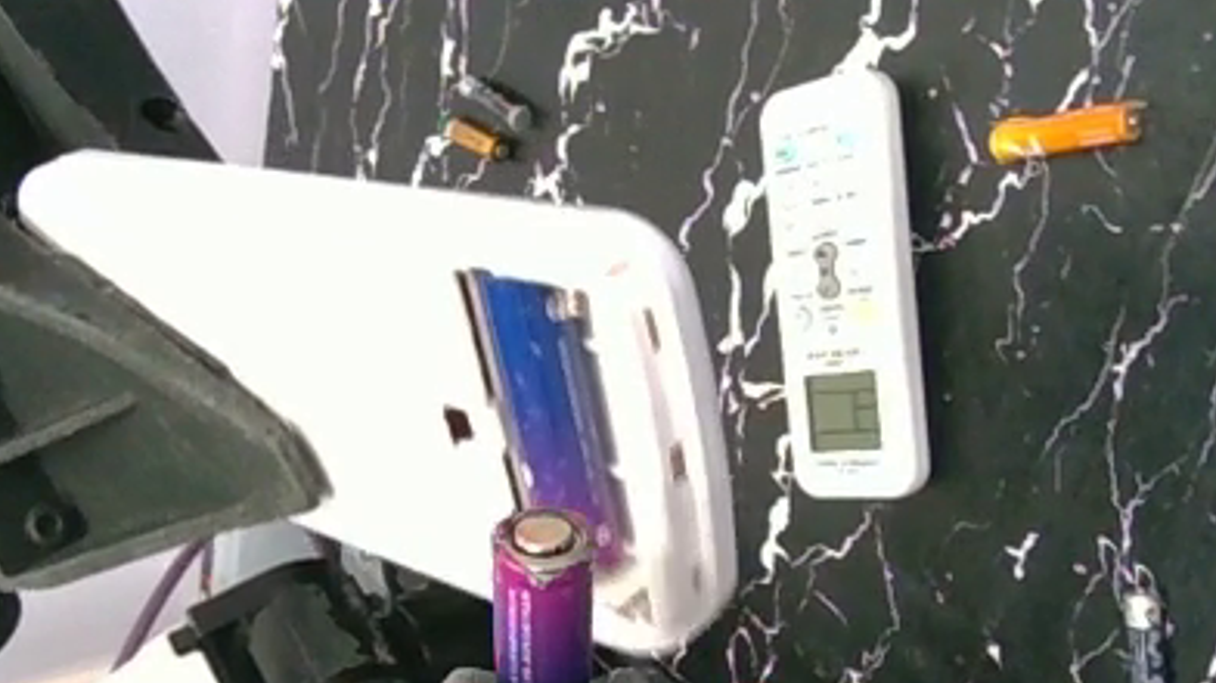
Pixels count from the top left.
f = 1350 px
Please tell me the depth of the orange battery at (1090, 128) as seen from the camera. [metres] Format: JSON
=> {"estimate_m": 0.366}
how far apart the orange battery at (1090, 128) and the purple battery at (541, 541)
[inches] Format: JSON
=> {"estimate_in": 11.5}
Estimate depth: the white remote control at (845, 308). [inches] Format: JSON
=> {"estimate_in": 16.7}
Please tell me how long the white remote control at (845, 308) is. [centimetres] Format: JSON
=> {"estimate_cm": 13.1}
